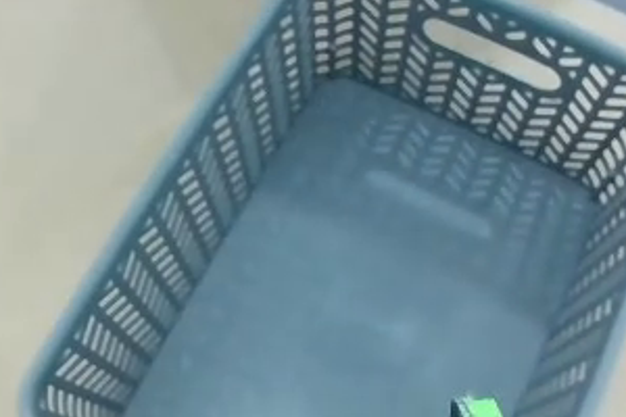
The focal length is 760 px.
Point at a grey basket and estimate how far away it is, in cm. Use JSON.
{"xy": [387, 230], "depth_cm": 46.0}
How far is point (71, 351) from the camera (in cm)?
33.1
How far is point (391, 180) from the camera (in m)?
0.471
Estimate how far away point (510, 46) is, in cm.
39.6
